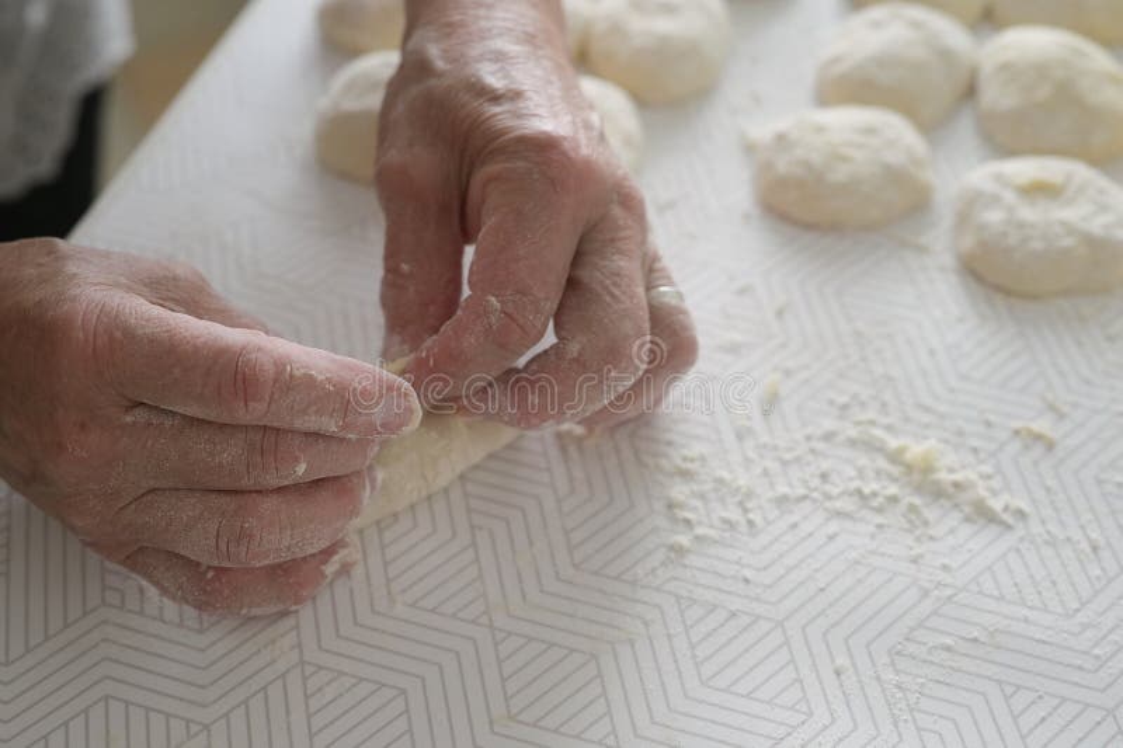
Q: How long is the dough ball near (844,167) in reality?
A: I'd say 0.063 m.
